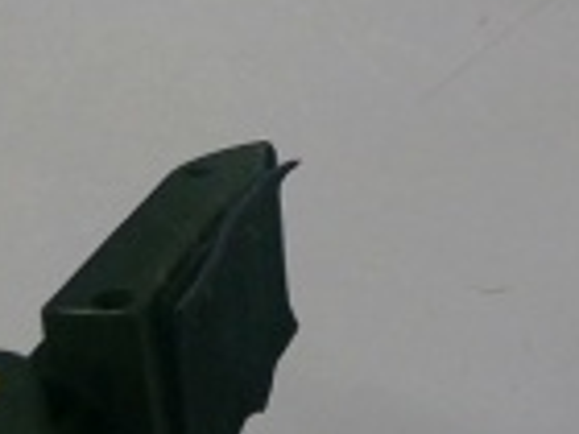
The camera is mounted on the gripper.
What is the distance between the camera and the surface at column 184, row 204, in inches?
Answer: Maybe 3.6 in.
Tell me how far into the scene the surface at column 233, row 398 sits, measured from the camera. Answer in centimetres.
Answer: Approximately 9.1 cm.
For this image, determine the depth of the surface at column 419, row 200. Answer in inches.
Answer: Estimated at 8.4 in.
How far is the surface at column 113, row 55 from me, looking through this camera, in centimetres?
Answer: I'd say 30.3 cm.
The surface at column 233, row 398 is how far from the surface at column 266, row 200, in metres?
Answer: My estimate is 0.021 m.
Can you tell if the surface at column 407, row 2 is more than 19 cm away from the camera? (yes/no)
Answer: Yes
